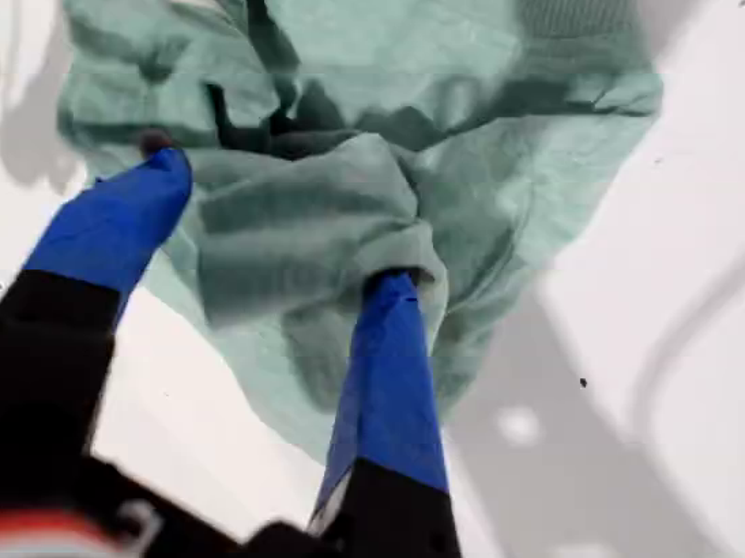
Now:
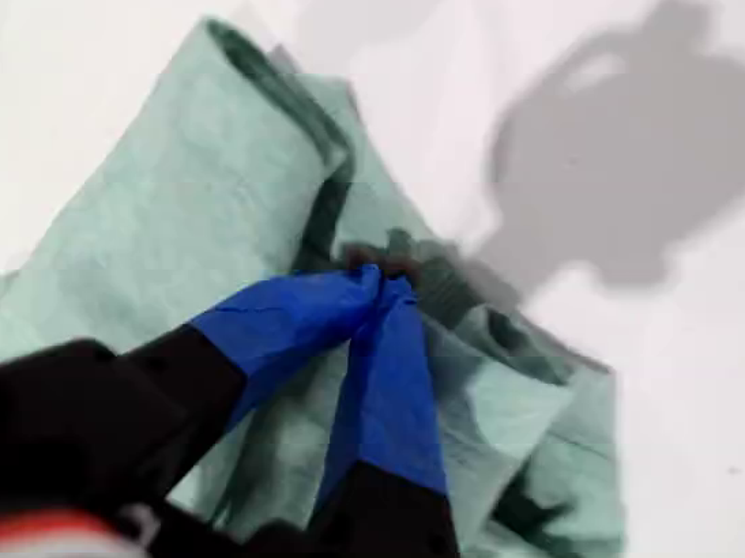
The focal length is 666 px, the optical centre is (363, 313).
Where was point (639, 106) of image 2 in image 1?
out of view
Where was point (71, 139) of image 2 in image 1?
out of view
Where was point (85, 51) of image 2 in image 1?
out of view
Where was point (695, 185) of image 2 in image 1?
out of view
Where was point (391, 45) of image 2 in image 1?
out of view
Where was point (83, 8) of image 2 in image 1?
out of view
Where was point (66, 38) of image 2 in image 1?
out of view
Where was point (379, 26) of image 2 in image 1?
out of view
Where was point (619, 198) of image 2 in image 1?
out of view
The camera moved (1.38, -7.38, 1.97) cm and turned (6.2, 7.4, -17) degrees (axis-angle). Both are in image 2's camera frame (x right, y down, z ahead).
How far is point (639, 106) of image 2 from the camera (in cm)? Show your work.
Same point in image 1: out of view, so can't triangulate
Estimated depth ≈ 15.8 cm
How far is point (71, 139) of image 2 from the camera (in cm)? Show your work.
Same point in image 1: out of view, so can't triangulate
Estimated depth ≈ 23.9 cm
